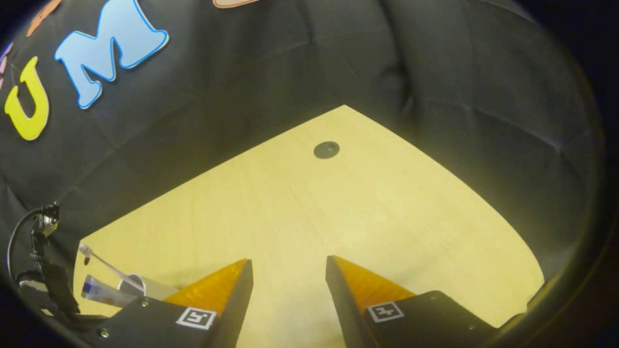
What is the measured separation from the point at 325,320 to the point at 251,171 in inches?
14.38

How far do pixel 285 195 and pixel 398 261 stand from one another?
0.221 meters

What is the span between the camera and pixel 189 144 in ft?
1.584

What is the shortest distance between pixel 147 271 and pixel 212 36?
1.867 feet

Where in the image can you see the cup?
(136, 285)

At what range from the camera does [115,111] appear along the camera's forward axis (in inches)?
13.43

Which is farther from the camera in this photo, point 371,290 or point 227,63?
point 227,63

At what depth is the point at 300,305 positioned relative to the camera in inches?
8.16

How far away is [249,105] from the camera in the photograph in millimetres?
491

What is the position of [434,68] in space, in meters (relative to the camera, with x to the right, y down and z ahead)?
(0.351, -0.319, 0.440)

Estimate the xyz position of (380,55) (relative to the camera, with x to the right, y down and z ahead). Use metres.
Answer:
(0.224, -0.393, 0.519)

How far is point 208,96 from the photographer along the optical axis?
432mm

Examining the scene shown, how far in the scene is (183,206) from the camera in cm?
41.6

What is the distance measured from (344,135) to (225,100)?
0.292 meters

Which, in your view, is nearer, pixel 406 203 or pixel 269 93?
pixel 406 203

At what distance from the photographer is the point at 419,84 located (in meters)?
0.514

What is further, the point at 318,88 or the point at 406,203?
the point at 318,88

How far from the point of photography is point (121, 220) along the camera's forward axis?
425mm
